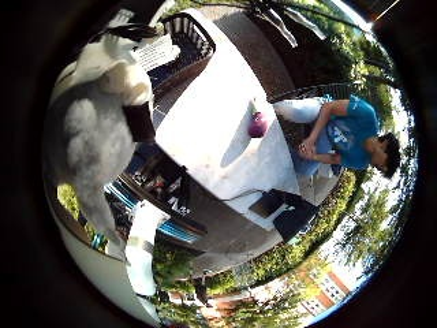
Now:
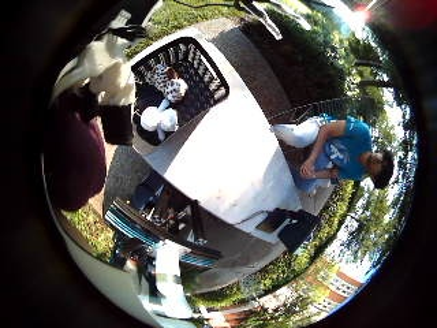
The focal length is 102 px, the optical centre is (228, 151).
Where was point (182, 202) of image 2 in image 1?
[172, 171]
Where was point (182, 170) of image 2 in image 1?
[170, 131]
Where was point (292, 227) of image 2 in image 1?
[289, 214]
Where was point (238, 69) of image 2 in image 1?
[239, 47]
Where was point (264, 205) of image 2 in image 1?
[258, 183]
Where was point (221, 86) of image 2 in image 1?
[210, 48]
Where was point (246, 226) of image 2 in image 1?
[238, 205]
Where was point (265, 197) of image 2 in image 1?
[260, 174]
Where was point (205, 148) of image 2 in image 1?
[194, 110]
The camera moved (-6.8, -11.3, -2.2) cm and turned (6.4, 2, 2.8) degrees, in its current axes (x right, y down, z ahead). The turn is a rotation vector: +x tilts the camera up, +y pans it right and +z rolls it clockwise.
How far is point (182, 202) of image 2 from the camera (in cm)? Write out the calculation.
Match in image 1: (172, 171)
Lens distortion: too large to triangulate
Depth ≈ 64.1 cm
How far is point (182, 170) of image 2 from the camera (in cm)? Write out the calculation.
Match in image 1: (170, 131)
Lens distortion: too large to triangulate
Depth ≈ 44.1 cm
